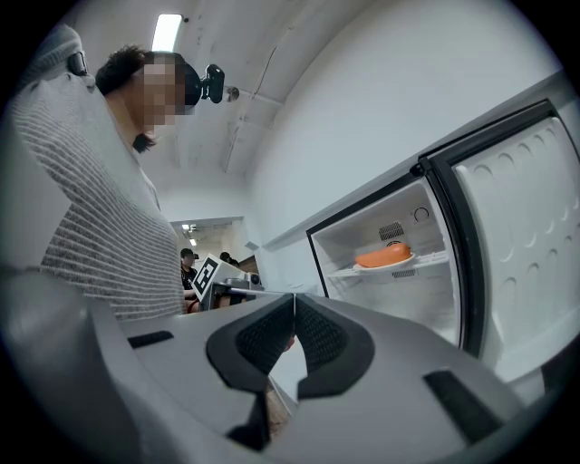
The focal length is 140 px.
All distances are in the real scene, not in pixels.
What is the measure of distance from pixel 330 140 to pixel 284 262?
1.68 m

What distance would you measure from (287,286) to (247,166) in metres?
2.44

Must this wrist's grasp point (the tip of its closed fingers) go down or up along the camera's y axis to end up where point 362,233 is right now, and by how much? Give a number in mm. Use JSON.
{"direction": "up", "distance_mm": 37}

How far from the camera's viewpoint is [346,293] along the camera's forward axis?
1.579 ft

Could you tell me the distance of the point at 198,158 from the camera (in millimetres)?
2194

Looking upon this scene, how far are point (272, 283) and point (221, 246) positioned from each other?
327.3cm

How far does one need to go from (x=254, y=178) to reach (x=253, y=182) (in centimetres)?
9.0

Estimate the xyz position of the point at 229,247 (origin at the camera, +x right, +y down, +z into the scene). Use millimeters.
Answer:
(-1948, 577, 4093)

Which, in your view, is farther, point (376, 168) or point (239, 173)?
point (239, 173)

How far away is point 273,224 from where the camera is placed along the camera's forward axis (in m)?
2.04

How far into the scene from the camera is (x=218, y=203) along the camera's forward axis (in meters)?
2.38

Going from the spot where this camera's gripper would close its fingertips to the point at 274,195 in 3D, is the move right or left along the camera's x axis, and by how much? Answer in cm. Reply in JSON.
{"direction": "left", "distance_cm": 24.1}

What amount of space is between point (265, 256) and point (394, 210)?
229.9 cm

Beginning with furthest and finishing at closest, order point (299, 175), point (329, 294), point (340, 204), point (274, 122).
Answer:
point (274, 122), point (299, 175), point (340, 204), point (329, 294)

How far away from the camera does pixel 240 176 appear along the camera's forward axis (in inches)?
108.87

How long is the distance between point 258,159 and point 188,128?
1253mm

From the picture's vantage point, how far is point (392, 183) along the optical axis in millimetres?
234

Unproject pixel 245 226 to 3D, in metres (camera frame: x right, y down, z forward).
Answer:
(-0.890, -0.068, 2.556)

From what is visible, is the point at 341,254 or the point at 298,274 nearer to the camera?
the point at 341,254

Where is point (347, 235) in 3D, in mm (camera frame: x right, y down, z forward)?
(252, 25, 589)

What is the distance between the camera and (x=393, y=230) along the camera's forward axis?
1.402 ft

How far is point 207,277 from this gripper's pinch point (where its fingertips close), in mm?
132

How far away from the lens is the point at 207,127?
1.67m

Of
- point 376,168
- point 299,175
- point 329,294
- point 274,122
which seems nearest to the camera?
point 329,294

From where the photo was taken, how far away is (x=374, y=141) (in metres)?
0.77

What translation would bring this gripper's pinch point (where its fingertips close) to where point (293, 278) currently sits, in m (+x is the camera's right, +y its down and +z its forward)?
(0.032, 0.654, 1.801)

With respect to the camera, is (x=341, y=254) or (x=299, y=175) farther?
(x=299, y=175)
